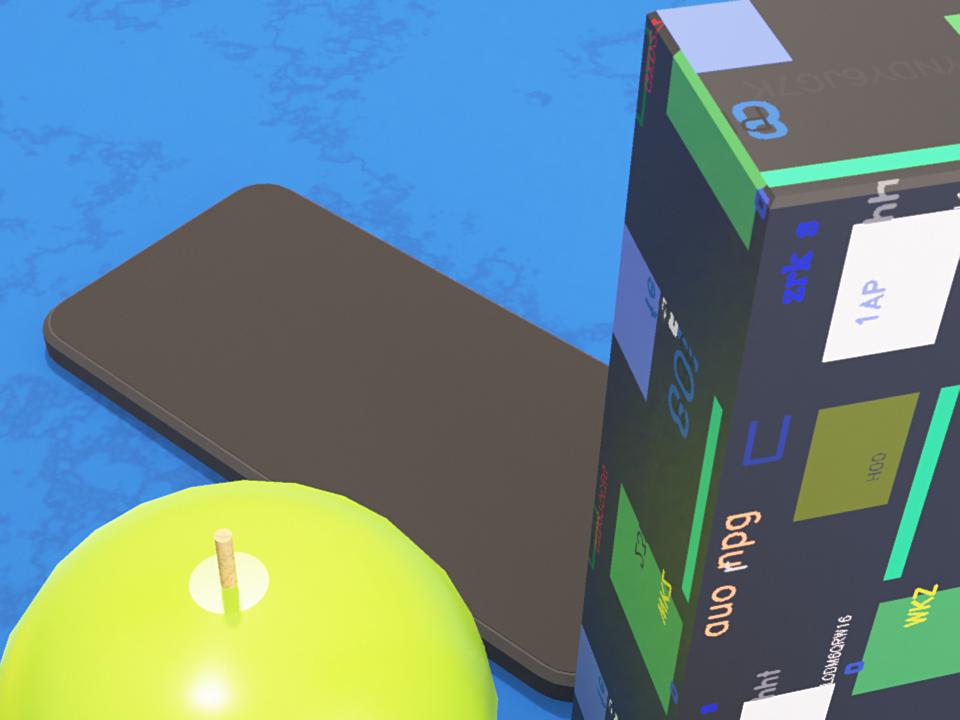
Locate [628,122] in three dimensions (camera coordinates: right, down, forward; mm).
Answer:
(41, -65, 446)

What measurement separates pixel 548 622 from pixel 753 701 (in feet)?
0.31

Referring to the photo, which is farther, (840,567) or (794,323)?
(840,567)

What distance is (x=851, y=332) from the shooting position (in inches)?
6.82

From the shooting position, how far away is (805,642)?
0.21 m

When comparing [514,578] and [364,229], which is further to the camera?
[364,229]

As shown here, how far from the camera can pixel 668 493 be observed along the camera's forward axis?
0.670ft

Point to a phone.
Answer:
(364, 400)

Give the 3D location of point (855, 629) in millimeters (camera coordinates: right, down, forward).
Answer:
(49, 35, 213)

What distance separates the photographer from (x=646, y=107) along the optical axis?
18.9 cm

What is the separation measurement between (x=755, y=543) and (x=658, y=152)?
0.05 meters

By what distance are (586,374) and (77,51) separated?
19.7 centimetres

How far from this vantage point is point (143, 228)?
16.05 inches

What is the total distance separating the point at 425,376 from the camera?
0.36 m

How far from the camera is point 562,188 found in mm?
424

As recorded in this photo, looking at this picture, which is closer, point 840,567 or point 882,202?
point 882,202

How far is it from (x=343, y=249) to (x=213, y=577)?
0.550 ft

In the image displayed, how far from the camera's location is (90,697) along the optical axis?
225 mm
